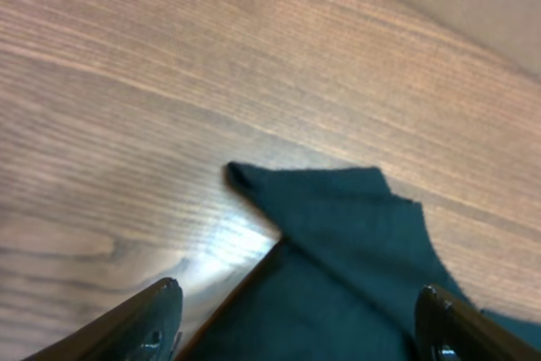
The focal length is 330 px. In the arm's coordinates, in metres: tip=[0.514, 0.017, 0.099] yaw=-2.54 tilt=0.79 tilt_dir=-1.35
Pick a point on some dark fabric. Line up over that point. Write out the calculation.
Dark fabric: at (322, 307)
Going straight down, the gripper lands at: (236, 281)
Offset right in the image ~ 0.056 m
Offset up in the image ~ -0.016 m
Image right, in the arm's axes = (cos(yaw), sin(yaw)) = (cos(-2.54), sin(-2.54)) = (-0.824, -0.566)
Image up, in the arm's axes = (-sin(yaw), cos(yaw)) = (0.566, -0.824)
Move = offset right * image right + offset up * image up = 0.056 * (-0.824, -0.566) + (-0.016) * (0.566, -0.824) = (-0.055, -0.019) m
New position = tip + move = (0.514, 0.017) + (-0.055, -0.019) = (0.459, -0.002) m
Distance to move = sqrt((-0.055)**2 + (-0.019)**2) = 0.058 m
Lined up to begin with (within 0.02 m)? 0.058 >= 0.02, so no
